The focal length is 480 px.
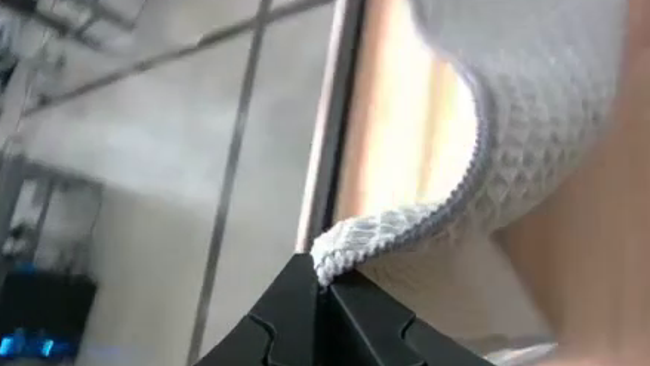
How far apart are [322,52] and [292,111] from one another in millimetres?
252

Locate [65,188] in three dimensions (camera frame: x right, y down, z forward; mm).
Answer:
(-1574, 34, 2766)

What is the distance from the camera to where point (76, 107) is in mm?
3521

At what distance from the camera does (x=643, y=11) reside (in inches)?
13.85

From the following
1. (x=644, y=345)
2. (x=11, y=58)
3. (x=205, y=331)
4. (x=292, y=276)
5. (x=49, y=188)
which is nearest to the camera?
(x=292, y=276)

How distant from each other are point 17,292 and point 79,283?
0.313 m

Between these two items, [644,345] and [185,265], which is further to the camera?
[185,265]

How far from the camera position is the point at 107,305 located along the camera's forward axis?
2471mm

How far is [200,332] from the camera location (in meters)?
1.925

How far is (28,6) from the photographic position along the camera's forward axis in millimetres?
2860

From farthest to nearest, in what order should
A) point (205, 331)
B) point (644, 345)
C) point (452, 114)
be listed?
point (205, 331)
point (452, 114)
point (644, 345)

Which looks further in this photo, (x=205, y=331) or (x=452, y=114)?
(x=205, y=331)

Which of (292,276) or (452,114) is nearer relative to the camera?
(292,276)

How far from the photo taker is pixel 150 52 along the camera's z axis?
293.3 cm

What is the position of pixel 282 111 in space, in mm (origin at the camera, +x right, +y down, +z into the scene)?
(-179, -286, 1946)

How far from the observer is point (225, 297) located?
1.878 metres

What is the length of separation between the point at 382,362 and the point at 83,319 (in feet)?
9.224

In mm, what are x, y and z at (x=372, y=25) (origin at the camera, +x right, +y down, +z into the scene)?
(48, -165, 519)

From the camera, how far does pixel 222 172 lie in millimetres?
2115

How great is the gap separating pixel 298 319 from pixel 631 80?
352 mm

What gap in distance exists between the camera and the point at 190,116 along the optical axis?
2.419 m

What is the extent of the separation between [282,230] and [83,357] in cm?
159.2

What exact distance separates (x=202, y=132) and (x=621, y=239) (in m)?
2.165
